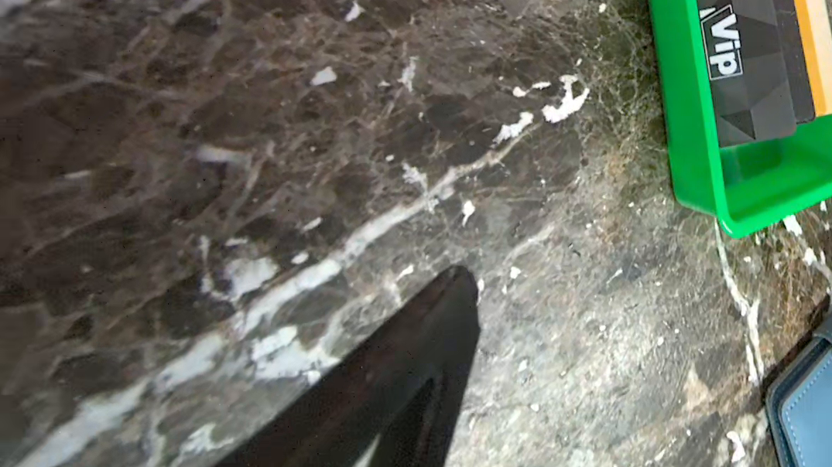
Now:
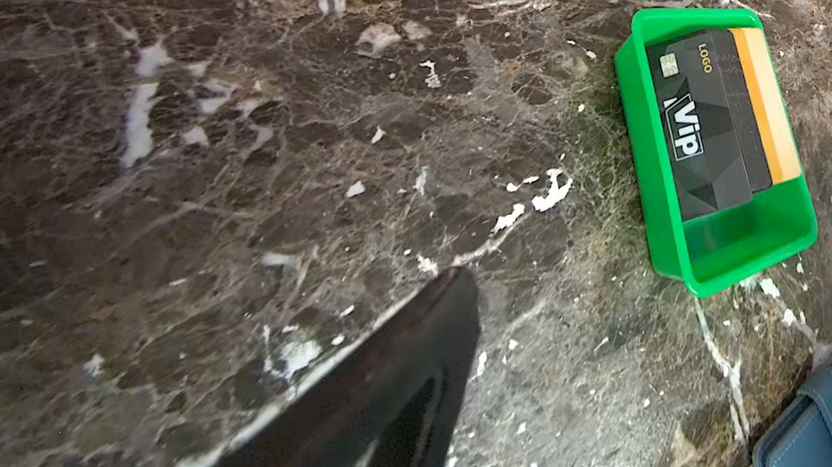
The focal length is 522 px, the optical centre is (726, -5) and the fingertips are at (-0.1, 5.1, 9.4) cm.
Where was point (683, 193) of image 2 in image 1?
[719, 118]
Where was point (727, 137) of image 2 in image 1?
[771, 59]
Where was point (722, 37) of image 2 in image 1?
out of view
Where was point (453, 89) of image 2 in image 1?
out of view
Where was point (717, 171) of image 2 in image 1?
[757, 96]
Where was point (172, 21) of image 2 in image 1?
out of view
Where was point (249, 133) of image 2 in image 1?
out of view
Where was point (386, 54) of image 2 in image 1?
out of view
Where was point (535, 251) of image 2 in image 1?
[544, 168]
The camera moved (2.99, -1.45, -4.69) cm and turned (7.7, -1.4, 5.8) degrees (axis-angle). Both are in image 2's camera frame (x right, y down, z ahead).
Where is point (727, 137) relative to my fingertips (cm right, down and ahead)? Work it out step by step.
Same point in image 1: (771, 59)
Lens distortion: small
Corrected for the turn = (771, 59) rotated by (-7.7, 1.4, -5.8) degrees = (795, 126)
Parallax in x = 795 - 727 = 68 px
Pixels from centre = 795 - 726 = 69 px
Depth = (focal length × move right - pixels from centre × move ahead) / parallax = (522 × 2.99 - 69 × (-4.69)) / 68 = (1560.78 - (-323.61)) / 68 = 1884.39 / 68 = 27.7 cm
Right of the camera ≈ 0.0 cm
Down from the camera ≈ 7.0 cm
From the fingertips = (right, down, depth) - fingertips = (0.0, 7.0, 27.7) - (-0.1, 5.1, 9.4) = (0.1, 1.9, 18.3) cm
Between the fingers? no
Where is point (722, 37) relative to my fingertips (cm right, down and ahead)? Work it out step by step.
Same point in image 1: out of view, so can't triangulate
Estimated depth ≈ 30.2 cm
Right of the camera = (x - centre x) × depth / focal length = (722 - 726) × 30.2 / 522 = -0.2 cm
Down from the camera = (y - centre y) × depth / focal length = (37 - (-5)) × 30.2 / 522 = 2.4 cm
From the fingertips = (right, down, depth) - fingertips = (-0.2, 2.4, 30.2) - (-0.1, 5.1, 9.4) = (-0.1, -2.7, 20.8) cm
Between the fingers? no
